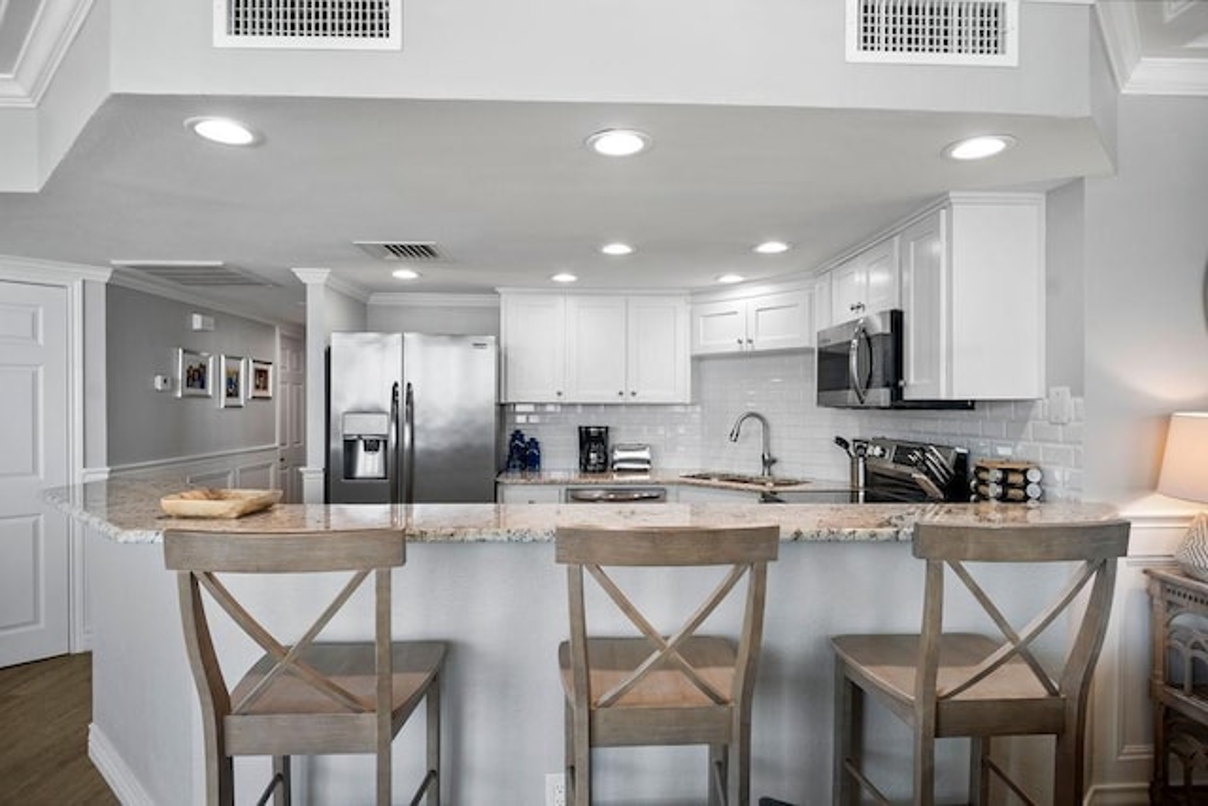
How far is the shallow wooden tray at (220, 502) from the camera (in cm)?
184.6
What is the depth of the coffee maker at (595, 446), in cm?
467.6
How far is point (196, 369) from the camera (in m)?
4.688
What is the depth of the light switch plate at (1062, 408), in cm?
229.3
